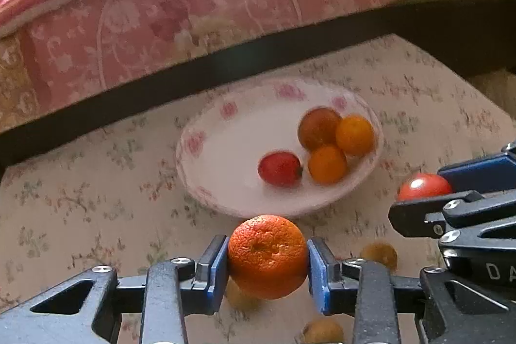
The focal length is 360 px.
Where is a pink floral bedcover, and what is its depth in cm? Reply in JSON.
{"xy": [142, 22], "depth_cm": 37.3}
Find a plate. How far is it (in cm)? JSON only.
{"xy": [247, 123], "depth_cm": 36.9}
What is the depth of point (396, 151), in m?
0.325
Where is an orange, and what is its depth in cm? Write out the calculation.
Pixel: (266, 248)
Endpoints: (268, 215), (268, 299)
Size in pixels = 299 − 215 = 84 px
Physical size ≈ 3.4 cm
Depth = focal length × physical size ÷ size in pixels = 360 × 3.4 ÷ 84 = 14.6 cm
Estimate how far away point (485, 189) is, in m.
0.161
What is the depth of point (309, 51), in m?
0.450
